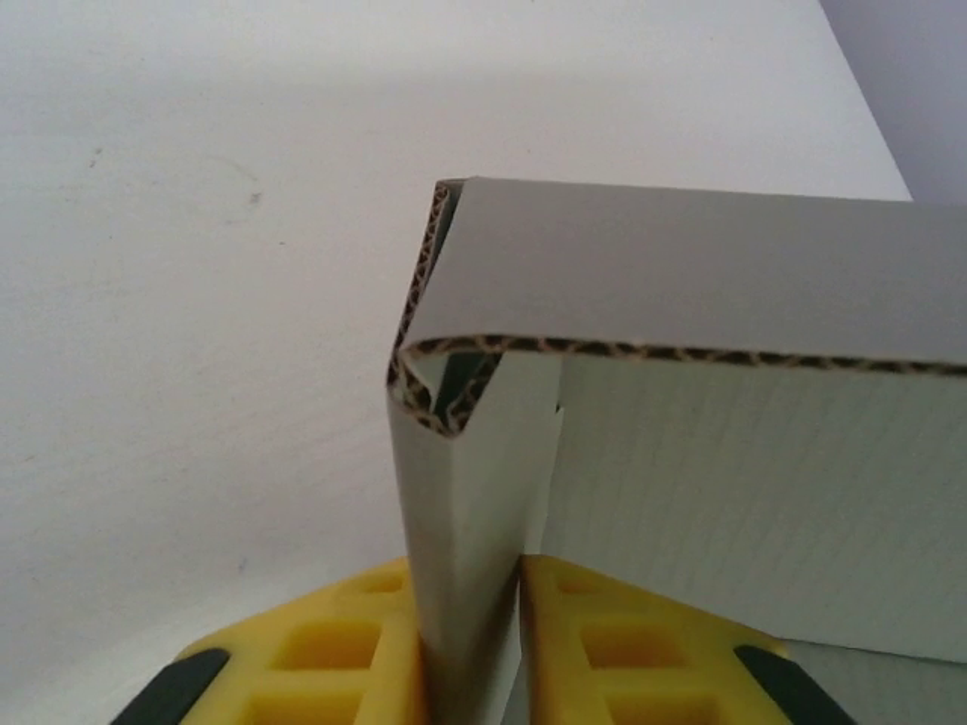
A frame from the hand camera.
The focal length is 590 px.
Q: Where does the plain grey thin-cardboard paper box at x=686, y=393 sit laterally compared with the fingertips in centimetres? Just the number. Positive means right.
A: 3.7
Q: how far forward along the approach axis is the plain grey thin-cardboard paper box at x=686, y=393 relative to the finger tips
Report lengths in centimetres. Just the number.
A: 3.1
